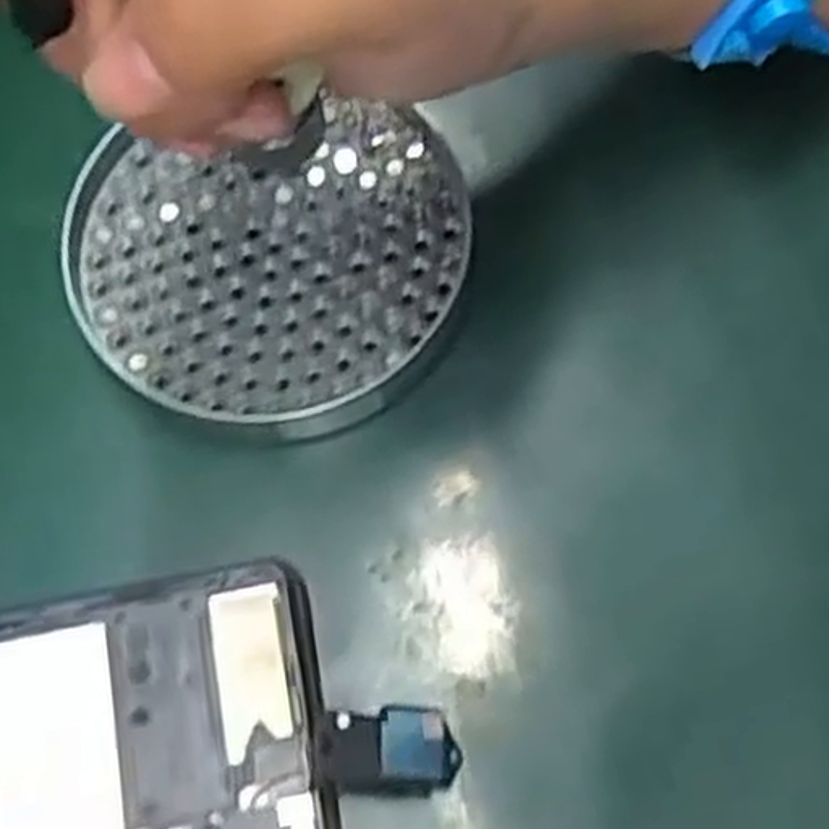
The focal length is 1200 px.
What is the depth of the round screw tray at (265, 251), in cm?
35.3
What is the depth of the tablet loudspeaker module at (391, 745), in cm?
29.9
